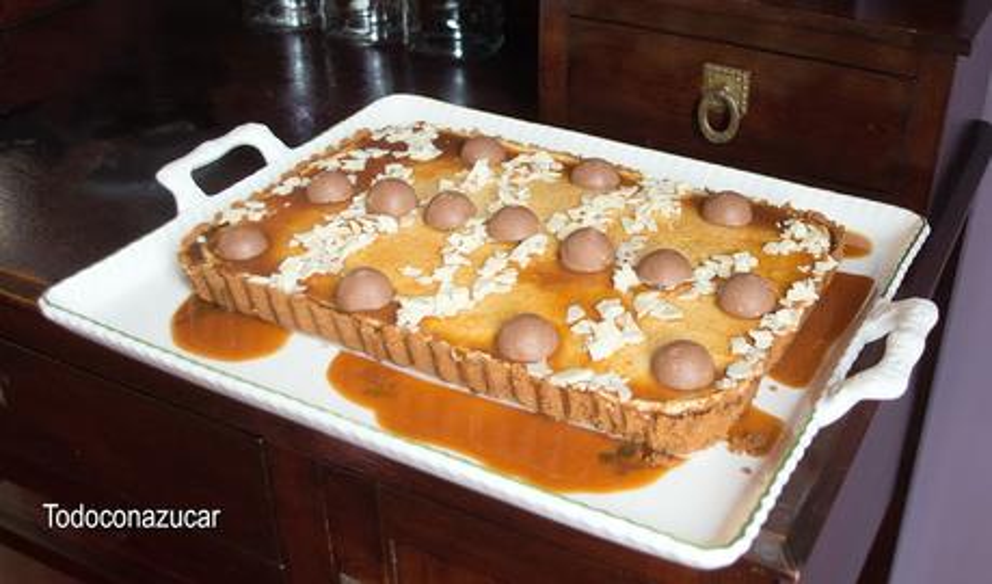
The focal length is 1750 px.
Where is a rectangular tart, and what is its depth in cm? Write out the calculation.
Location: (524, 280)
Endpoints: (199, 228), (802, 319)
Span in the image = sqrt((802 - 199)^2 + (319 - 228)^2) = 610 px
Actual span: about 30.3 cm
Depth = focal length * actual span / span in the image = 1750 * 30.3 / 610 = 86.9 cm
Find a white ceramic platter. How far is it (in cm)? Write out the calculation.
Location: (625, 518)
Endpoints: (48, 290), (897, 394)
Span in the image = sqrt((897 - 48)^2 + (394 - 290)^2) = 855 px
Actual span: about 39.9 cm
Depth = focal length * actual span / span in the image = 1750 * 39.9 / 855 = 81.7 cm
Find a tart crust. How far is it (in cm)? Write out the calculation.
Location: (491, 370)
Endpoints: (193, 286), (744, 403)
Span in the image = sqrt((744 - 193)^2 + (403 - 286)^2) = 563 px
Actual span: about 26.5 cm
Depth = focal length * actual span / span in the image = 1750 * 26.5 / 563 = 82.4 cm
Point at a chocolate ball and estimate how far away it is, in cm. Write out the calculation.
Location: (746, 297)
Endpoints: (718, 295), (776, 299)
Span in the image = sqrt((776 - 718)^2 + (299 - 295)^2) = 58 px
Actual span: about 2.8 cm
Depth = focal length * actual span / span in the image = 1750 * 2.8 / 58 = 84.5 cm
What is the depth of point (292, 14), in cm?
127.9
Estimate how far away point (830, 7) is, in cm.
92.7
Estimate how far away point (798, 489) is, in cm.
77.3
